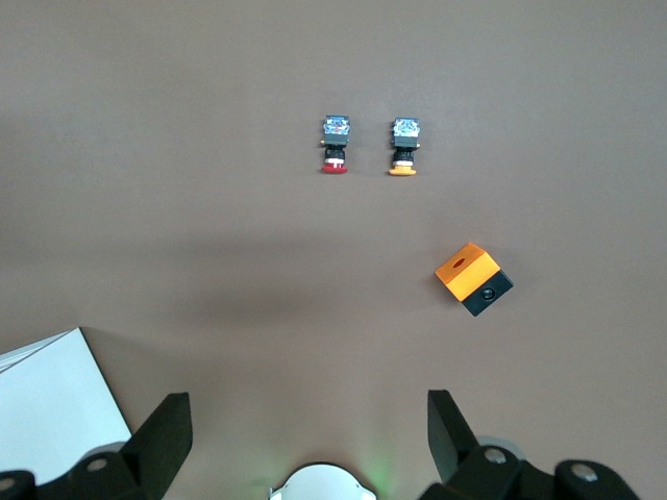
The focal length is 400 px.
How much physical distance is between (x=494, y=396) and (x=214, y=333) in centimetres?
47.9

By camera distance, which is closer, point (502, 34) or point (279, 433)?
point (502, 34)

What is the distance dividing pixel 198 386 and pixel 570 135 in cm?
70.7

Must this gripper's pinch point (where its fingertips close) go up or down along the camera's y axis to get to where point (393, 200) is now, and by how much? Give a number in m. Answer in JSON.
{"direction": "up", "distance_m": 0.137}

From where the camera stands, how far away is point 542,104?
575 millimetres

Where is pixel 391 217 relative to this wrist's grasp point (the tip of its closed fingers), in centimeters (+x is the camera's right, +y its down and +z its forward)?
(9.5, -11.2, 45.1)

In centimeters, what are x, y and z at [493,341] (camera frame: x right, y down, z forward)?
(25.6, 14.5, 65.3)

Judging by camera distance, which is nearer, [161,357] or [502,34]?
[502,34]

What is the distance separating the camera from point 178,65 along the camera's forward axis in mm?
574

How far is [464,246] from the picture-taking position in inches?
24.44

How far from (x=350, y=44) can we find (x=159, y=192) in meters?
0.356

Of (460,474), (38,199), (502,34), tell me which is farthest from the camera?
(38,199)

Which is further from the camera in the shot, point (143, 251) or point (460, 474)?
point (143, 251)

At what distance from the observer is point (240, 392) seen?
0.683 m

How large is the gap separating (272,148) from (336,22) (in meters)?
0.195

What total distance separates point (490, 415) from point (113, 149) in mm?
742

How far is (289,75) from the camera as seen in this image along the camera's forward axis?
57.4 cm

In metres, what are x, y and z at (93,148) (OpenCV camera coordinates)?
(-0.365, -0.156, 0.602)

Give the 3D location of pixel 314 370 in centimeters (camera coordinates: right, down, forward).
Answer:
(-3.6, 19.8, 67.1)

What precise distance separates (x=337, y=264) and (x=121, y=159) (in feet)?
1.192

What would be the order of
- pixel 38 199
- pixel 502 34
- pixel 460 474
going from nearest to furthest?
pixel 460 474, pixel 502 34, pixel 38 199

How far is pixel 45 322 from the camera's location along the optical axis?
26.03 inches

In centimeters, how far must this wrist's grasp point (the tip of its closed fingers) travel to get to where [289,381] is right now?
54.1

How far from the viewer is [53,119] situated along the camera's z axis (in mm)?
594

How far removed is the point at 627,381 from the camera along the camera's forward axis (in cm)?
66.1

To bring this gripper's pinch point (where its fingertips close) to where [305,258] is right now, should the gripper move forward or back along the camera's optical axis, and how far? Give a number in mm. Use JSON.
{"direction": "forward", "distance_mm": 467}

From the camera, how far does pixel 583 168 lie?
59.2 centimetres
